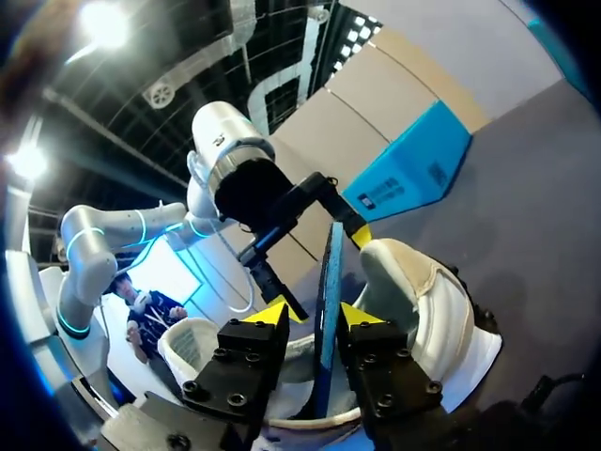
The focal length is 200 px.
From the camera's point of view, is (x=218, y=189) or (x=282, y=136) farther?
(x=282, y=136)

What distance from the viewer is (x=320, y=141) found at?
191.4 centimetres

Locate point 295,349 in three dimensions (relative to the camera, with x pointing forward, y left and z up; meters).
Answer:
(0.121, 0.013, -0.084)

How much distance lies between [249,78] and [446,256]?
5.593m

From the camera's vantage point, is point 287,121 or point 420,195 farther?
point 287,121

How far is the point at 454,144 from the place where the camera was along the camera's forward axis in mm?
359

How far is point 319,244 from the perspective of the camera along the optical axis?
74.47 inches

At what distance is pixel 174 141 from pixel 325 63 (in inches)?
188.60

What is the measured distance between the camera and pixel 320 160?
1943 mm

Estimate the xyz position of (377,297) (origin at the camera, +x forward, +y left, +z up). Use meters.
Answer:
(0.126, -0.043, -0.046)

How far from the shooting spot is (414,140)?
0.328 metres

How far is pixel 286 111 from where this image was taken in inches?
210.62

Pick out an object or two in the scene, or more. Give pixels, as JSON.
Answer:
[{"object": "insole", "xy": [329, 273]}]

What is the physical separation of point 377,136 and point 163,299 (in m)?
2.469

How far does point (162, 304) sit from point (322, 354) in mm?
1564

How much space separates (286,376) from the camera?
11.3 centimetres

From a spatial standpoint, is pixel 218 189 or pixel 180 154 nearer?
pixel 218 189

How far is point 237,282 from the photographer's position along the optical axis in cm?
182.9
